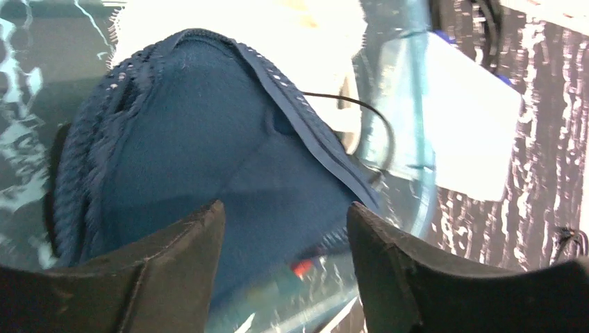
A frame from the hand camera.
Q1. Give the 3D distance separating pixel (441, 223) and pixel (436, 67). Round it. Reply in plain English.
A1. Measured point to point, pixel (441, 223) and pixel (436, 67) are 19cm apart.

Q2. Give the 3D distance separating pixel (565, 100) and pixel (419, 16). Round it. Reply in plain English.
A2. Measured point to point, pixel (565, 100) and pixel (419, 16) are 50cm apart.

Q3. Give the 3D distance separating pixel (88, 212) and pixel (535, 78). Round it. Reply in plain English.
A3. Measured point to point, pixel (88, 212) and pixel (535, 78) are 60cm apart.

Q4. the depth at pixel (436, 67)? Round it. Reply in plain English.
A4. The distance between the lens and pixel (436, 67) is 29cm.

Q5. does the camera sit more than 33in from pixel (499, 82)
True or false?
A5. false

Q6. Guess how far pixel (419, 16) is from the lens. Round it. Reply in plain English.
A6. Pixel (419, 16) appears at a camera distance of 21cm.

